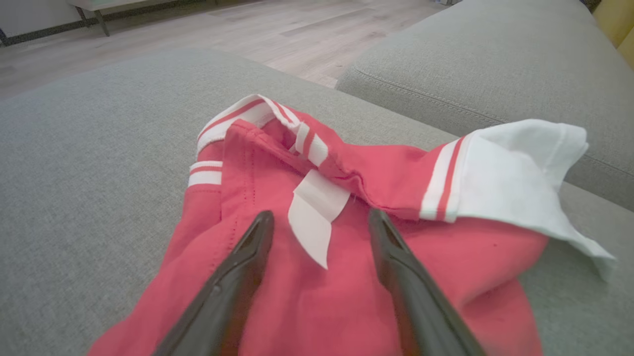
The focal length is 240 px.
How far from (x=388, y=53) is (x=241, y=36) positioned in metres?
1.428

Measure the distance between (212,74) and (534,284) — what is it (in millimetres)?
357

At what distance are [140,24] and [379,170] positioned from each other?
2218 millimetres

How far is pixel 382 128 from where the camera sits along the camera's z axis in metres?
0.232

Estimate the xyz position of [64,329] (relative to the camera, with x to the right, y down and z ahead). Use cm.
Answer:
(-11.5, 6.0, 10.4)

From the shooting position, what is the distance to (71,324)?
0.106 m

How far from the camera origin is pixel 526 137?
165 mm

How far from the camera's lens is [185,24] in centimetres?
161.2

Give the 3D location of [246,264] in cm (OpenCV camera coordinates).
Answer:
(-2.3, 2.2, 8.0)

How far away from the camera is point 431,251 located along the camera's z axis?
0.372 ft

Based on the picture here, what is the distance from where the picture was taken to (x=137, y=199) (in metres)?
0.153

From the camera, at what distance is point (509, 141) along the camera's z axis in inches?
6.51

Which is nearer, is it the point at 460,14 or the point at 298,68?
the point at 460,14

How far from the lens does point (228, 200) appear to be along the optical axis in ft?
0.416

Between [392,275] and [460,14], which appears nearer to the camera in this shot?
[392,275]

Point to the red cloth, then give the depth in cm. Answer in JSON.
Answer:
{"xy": [396, 178], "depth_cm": 14.2}

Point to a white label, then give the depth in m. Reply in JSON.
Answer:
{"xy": [317, 212], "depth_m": 0.123}

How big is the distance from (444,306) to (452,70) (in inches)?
17.35

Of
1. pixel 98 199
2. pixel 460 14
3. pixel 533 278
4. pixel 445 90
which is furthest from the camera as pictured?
pixel 460 14
